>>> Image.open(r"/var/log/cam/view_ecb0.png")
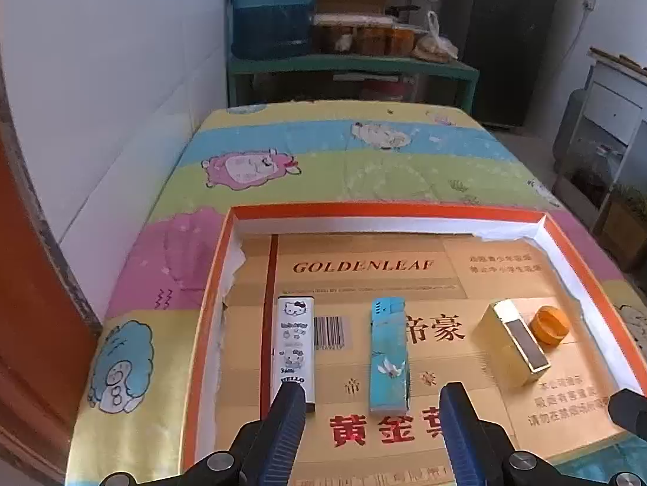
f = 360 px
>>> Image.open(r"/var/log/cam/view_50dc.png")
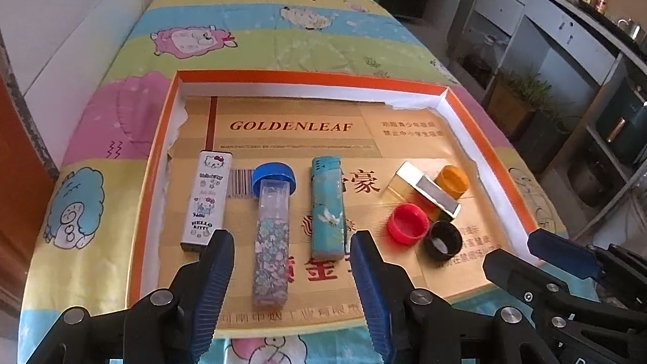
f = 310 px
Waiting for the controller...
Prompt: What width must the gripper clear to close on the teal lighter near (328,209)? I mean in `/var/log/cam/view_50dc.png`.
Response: 0.9 inches

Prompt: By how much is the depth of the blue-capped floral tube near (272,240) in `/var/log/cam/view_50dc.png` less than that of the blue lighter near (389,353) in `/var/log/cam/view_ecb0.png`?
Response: 1.7 inches

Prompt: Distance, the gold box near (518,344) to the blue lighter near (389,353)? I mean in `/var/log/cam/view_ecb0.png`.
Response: 3.4 inches

